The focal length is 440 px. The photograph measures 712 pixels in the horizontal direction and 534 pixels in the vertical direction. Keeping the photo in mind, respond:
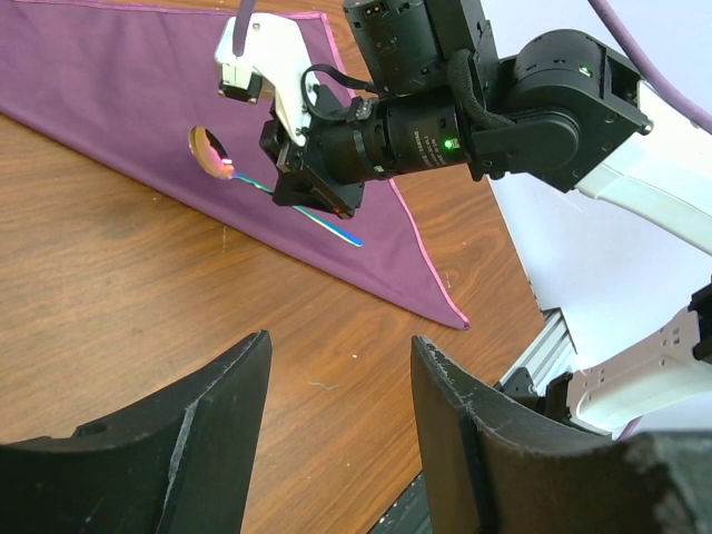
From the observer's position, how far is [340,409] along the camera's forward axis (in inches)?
17.89

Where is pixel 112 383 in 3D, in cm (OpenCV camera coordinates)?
(-18.9, 8.5, 32.4)

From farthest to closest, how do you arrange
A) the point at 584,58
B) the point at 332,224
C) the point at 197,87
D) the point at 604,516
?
the point at 332,224 > the point at 197,87 > the point at 584,58 > the point at 604,516

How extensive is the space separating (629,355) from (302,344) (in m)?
0.336

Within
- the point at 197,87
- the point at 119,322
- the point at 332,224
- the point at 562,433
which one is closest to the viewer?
the point at 562,433

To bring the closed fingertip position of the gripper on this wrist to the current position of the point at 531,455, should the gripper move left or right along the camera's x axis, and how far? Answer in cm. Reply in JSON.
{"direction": "right", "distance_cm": 2.6}

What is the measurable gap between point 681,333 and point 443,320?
10.78 inches

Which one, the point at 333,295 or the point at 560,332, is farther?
the point at 560,332

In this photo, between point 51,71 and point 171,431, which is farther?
point 51,71

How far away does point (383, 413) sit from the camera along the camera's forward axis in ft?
1.616

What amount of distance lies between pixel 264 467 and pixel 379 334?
7.77 inches

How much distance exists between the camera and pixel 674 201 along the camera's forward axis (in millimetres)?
256

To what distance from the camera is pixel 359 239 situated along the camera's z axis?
1.733 ft

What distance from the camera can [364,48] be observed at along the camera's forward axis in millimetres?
247

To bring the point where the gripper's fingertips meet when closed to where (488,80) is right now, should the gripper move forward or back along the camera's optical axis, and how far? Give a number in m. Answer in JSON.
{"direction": "forward", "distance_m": 0.105}

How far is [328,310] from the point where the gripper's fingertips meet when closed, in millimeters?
327

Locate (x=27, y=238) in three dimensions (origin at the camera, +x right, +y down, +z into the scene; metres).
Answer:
(-0.242, -0.023, 0.309)

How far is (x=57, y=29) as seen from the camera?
353 millimetres

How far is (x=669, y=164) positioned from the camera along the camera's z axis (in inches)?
9.43

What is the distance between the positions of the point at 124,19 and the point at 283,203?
8.67 inches

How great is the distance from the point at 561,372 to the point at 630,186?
61.3cm

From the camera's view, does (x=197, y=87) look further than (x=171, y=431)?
Yes

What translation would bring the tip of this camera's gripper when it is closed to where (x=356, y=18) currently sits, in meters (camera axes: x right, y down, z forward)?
(0.004, -0.161, 0.085)

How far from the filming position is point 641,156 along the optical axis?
0.240 meters

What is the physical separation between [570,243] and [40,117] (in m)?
0.769

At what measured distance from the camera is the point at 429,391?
0.108 meters

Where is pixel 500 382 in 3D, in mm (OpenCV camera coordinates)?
(208, 170, 658)
